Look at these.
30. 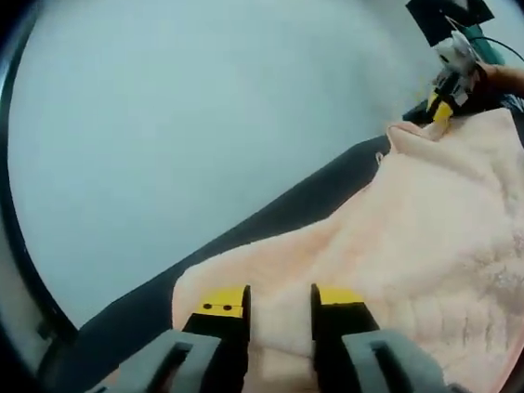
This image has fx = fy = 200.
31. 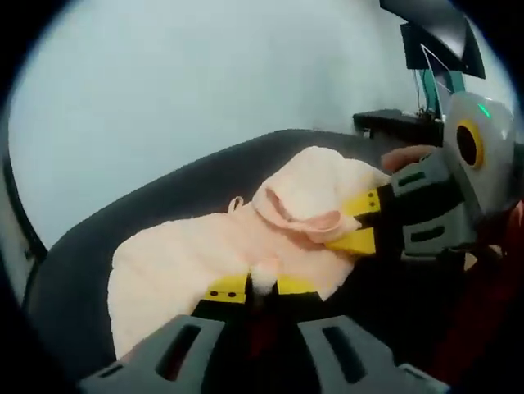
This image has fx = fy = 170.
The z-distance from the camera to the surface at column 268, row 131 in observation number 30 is 22.2 in.
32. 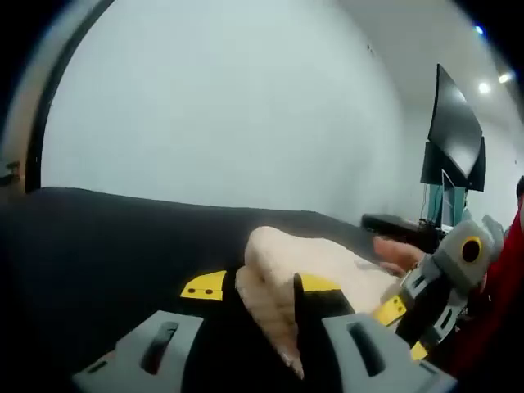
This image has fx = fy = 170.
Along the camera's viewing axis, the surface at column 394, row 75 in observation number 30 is 41.8 in out.
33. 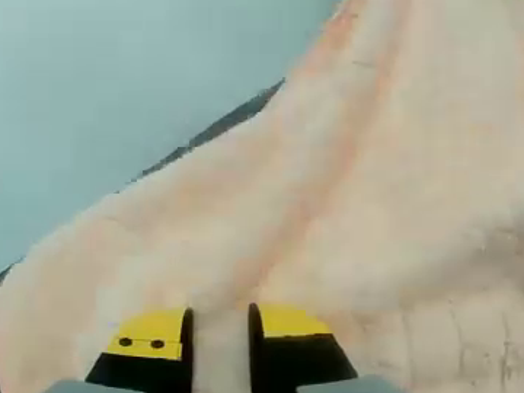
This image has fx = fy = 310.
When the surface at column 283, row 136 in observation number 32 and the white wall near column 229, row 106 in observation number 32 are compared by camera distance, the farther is the surface at column 283, row 136 in observation number 32.
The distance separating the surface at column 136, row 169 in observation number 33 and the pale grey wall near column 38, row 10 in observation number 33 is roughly 12.5 in.
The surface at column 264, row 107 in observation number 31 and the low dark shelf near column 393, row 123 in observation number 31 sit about 35.1 in from each other.
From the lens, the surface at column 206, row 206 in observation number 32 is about 21.3 in away.
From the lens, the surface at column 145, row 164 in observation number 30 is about 16.2 in away.
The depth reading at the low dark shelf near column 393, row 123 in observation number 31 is 33.8 in.
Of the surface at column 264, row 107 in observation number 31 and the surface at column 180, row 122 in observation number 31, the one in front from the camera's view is the surface at column 180, row 122 in observation number 31.
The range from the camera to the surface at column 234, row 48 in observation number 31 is 18.8 in.
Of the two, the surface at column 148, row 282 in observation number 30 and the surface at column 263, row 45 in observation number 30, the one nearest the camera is the surface at column 148, row 282 in observation number 30.
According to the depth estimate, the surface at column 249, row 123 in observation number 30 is 21.1 in from the camera.
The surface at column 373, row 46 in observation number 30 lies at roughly 37.8 in from the camera.
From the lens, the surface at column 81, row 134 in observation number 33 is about 15.9 in away.
